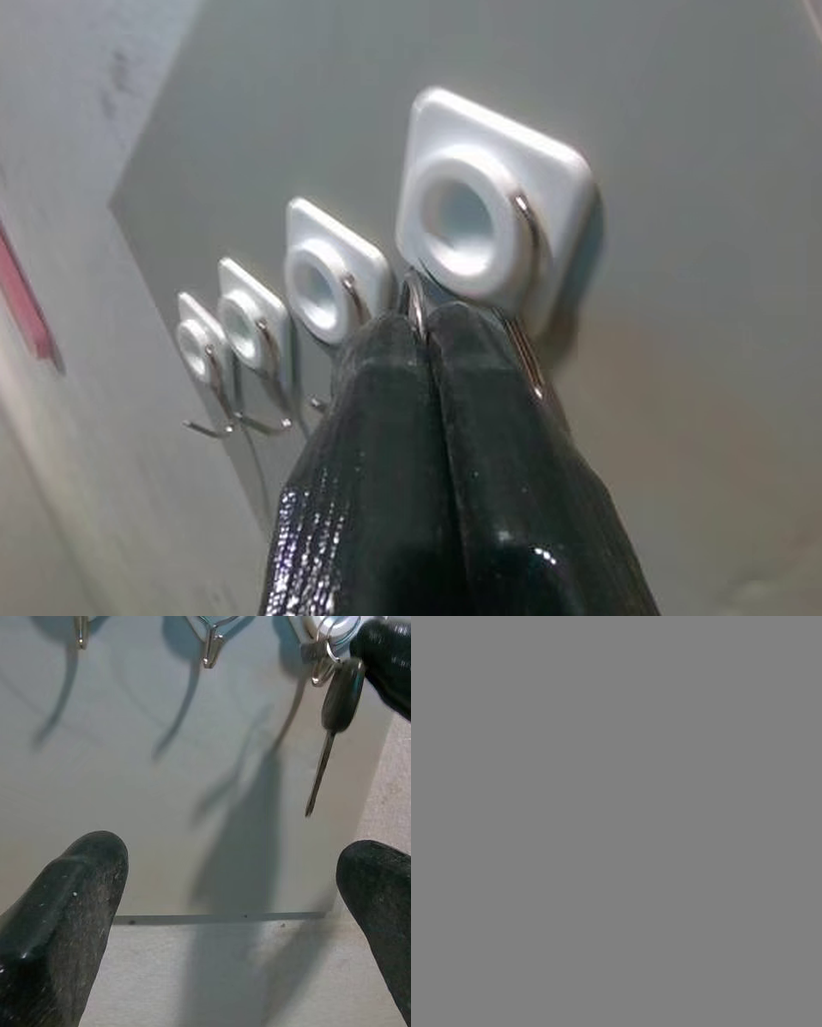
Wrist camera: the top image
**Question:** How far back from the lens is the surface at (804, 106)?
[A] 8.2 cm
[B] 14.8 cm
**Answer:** [A] 8.2 cm

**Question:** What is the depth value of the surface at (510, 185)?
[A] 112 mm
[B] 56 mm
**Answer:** [A] 112 mm

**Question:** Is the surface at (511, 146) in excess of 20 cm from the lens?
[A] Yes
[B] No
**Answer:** [B] No

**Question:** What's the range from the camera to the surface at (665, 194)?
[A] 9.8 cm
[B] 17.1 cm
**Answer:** [A] 9.8 cm

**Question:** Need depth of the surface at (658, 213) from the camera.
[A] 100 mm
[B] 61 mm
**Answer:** [A] 100 mm

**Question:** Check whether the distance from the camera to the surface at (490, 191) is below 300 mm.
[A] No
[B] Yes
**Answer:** [B] Yes

